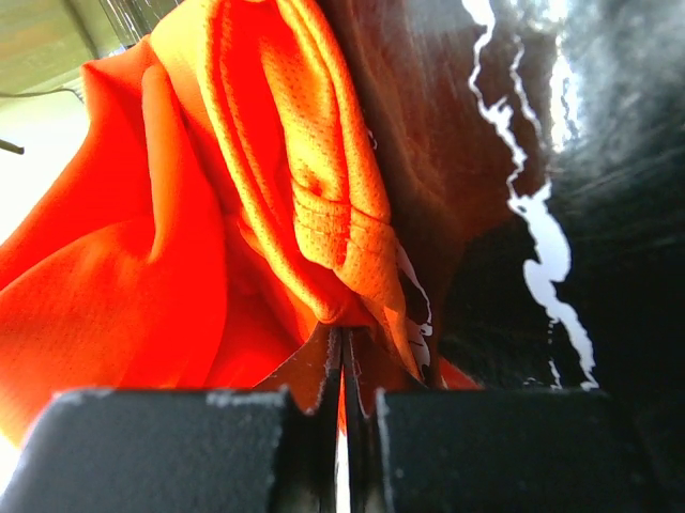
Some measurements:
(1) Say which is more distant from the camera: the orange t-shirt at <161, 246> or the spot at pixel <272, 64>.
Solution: The more distant is the orange t-shirt at <161, 246>.
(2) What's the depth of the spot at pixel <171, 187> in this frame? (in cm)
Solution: I'd estimate 13.2 centimeters.
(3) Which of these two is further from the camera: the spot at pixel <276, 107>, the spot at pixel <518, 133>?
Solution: The spot at pixel <276, 107> sits farther back.
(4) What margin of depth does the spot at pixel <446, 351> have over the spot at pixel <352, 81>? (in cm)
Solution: Looks like 2.5 centimeters.
